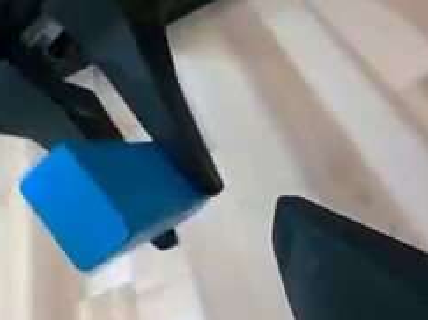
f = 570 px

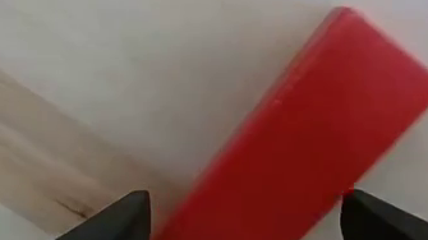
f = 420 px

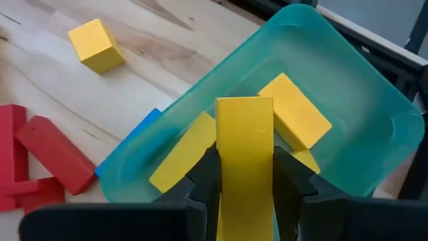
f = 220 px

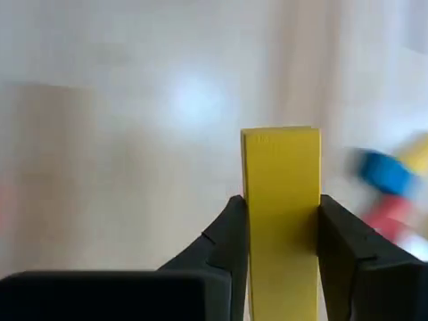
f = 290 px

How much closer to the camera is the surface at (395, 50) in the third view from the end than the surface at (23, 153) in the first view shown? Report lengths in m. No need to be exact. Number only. 0.46
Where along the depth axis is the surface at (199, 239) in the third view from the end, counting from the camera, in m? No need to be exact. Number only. 0.11
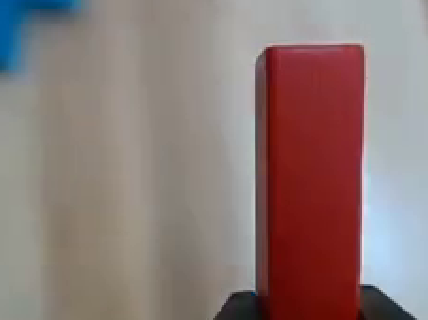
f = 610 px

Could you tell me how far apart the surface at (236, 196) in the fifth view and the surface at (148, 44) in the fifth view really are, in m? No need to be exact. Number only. 0.08
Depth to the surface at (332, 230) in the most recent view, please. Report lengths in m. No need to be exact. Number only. 0.09
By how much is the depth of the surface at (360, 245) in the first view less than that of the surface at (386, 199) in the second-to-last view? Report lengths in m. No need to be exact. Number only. 0.22
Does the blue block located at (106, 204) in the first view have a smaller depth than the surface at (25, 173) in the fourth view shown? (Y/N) Y
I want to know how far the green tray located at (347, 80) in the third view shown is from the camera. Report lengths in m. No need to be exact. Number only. 0.18
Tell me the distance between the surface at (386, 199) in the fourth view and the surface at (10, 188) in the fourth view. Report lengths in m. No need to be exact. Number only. 0.34
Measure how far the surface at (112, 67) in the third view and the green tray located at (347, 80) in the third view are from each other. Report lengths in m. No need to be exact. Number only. 0.21
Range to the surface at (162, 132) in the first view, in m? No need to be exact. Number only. 0.17
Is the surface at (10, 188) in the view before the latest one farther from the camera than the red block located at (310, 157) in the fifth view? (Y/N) Y
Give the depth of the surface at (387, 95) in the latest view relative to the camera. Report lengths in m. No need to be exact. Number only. 0.26
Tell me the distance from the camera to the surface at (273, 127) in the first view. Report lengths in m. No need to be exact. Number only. 0.46
